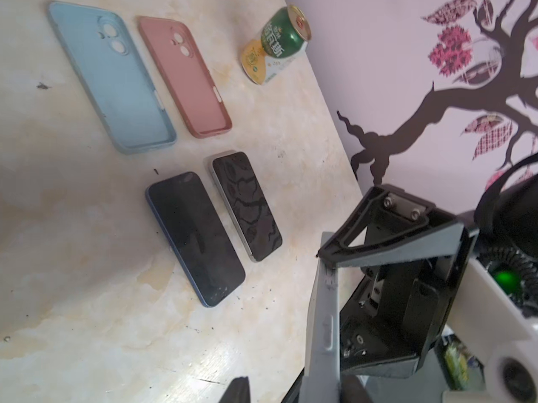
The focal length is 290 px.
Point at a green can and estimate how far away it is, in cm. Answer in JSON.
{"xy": [286, 32], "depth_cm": 42.9}
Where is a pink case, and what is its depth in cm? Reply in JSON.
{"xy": [187, 78], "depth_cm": 39.0}
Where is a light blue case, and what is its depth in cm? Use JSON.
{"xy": [91, 29], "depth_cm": 30.6}
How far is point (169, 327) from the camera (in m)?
0.296
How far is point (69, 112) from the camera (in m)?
0.274
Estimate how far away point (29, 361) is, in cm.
21.4
